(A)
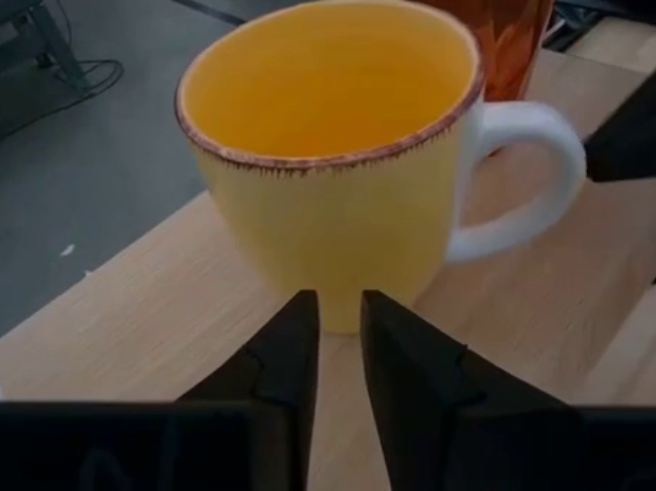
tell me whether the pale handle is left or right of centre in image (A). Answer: right
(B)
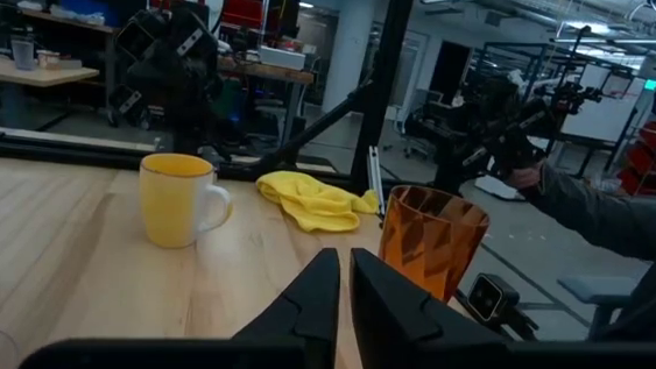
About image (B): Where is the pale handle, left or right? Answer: left
